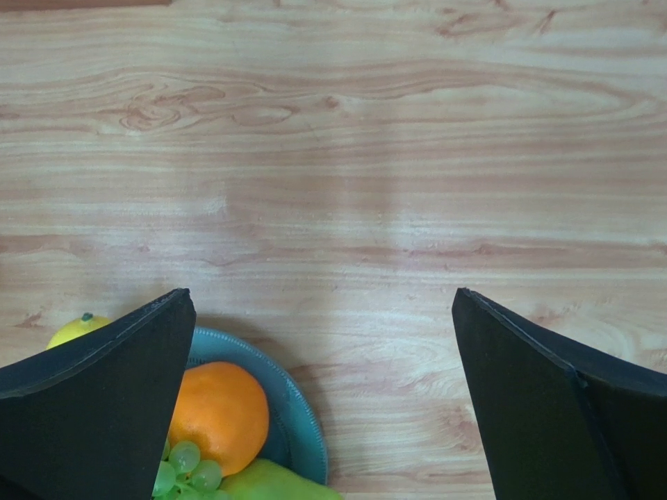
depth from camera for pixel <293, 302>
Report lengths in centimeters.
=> 34.8 cm
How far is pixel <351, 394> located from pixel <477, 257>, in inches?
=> 5.7 in
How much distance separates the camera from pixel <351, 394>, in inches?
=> 14.0 in
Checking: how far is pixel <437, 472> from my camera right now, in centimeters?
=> 36.3 cm
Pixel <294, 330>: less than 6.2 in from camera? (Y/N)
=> N
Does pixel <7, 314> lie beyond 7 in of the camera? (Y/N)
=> Y
